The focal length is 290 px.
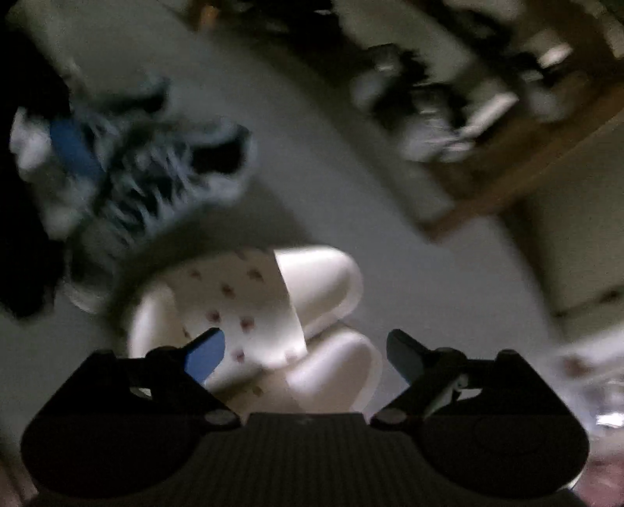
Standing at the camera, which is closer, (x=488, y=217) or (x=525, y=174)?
(x=525, y=174)

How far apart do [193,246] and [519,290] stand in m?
0.71

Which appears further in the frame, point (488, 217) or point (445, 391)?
point (488, 217)

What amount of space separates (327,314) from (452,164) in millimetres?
337

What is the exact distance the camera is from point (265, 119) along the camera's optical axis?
0.41 meters

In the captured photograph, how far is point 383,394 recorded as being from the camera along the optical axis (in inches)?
12.57

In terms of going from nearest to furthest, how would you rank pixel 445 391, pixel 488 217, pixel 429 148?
pixel 445 391, pixel 429 148, pixel 488 217

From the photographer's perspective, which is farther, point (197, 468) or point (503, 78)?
point (503, 78)

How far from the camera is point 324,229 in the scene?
14.58 inches

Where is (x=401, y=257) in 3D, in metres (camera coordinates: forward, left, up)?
(0.420, -0.128, 0.012)

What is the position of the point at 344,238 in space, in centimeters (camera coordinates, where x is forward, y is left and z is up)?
(38.1, -3.8, 3.6)

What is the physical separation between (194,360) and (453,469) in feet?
0.29

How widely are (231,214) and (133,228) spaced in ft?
0.40

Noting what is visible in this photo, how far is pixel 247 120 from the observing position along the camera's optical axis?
1.266 feet

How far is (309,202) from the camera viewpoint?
37.5 centimetres

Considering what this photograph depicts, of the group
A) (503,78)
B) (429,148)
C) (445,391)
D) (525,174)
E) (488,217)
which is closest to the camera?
(445,391)

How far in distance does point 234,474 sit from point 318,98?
593 mm

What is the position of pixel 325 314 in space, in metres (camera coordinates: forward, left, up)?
(0.314, -0.011, -0.053)

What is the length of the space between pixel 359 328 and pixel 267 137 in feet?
0.96

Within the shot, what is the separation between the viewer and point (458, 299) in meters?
0.45

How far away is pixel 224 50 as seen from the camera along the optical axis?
448 mm

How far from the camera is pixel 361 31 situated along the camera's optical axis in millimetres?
584

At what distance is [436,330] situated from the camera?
0.40 metres
